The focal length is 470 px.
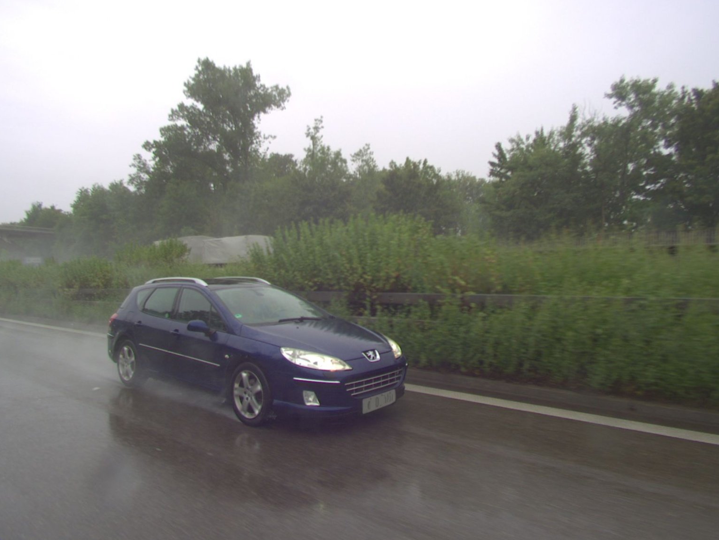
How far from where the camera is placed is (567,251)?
717 centimetres

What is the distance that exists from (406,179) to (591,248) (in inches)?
1088

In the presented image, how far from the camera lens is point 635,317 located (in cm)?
575

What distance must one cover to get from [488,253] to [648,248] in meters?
2.15

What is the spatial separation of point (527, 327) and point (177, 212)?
5582 centimetres

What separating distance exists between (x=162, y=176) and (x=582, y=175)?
67176 millimetres

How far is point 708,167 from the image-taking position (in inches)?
895

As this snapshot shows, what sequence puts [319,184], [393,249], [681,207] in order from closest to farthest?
[393,249] → [681,207] → [319,184]

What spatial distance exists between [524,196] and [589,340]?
24.1 metres

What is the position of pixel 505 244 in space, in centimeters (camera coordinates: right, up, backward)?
(255, 43, -844)

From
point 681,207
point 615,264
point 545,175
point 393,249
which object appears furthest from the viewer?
point 545,175

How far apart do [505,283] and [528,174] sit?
69.2 feet

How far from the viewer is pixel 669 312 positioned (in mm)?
5562

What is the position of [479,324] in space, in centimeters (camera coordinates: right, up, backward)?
(166, -73, -666)

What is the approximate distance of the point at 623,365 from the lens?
18.5 feet

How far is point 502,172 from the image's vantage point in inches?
1165

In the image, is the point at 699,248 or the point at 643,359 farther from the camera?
the point at 699,248

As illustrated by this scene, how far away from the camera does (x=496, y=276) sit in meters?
7.47

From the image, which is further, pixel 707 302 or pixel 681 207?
pixel 681 207

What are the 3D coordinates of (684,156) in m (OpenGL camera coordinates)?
(19.07, 6.46, -28.99)

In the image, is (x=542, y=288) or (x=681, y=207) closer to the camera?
(x=542, y=288)

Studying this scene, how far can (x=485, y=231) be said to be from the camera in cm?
763

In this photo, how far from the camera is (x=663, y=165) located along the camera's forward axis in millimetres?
24011
